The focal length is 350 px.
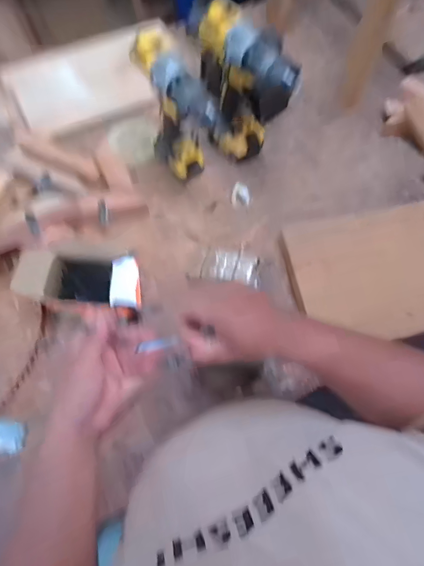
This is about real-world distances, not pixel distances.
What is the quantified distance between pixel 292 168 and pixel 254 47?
25.6cm

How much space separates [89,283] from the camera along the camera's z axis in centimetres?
65.0

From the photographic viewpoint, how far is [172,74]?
0.56 m

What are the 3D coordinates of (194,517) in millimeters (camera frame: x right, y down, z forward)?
(-11, 173, 261)

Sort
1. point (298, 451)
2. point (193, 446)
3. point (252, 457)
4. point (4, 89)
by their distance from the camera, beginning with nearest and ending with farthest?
point (298, 451)
point (252, 457)
point (193, 446)
point (4, 89)

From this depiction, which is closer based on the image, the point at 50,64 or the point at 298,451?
the point at 298,451

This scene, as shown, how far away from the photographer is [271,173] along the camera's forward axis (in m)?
0.77

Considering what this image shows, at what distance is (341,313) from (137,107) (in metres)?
0.66

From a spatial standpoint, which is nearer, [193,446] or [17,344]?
[193,446]

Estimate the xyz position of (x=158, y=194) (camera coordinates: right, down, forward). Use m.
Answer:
(-0.108, -0.185, 0.756)

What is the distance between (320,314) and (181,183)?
40.2 cm

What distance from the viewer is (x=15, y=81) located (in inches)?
32.36

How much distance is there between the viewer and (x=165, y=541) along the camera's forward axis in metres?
0.25

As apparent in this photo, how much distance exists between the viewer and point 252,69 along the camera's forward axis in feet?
1.92

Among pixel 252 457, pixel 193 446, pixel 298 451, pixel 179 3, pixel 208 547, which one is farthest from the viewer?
pixel 179 3

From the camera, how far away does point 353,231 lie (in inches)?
26.89

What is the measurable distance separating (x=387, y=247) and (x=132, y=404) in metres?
0.54

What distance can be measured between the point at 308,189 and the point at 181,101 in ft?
1.07

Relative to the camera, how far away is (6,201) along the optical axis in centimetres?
64.5

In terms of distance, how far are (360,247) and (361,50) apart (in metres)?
0.42

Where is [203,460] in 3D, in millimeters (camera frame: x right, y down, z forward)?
(-6, 160, 318)

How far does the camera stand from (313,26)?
1014mm

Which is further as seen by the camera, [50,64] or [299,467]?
[50,64]
